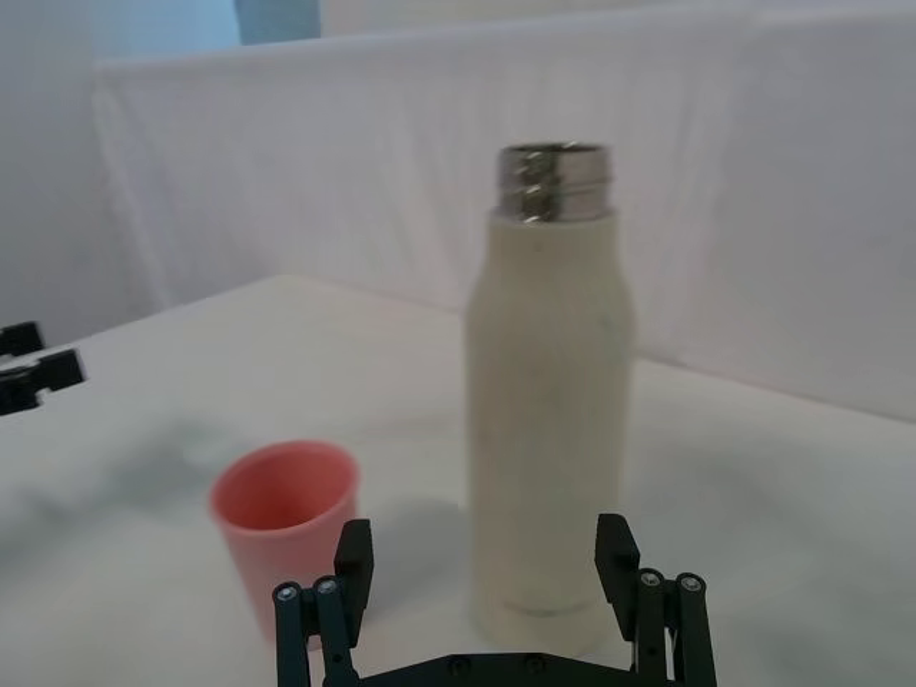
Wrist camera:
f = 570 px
the cup lid measured width: 1 in
Euclidean the thermos at (548, 417)–the cup lid at (556, 185): 3 in
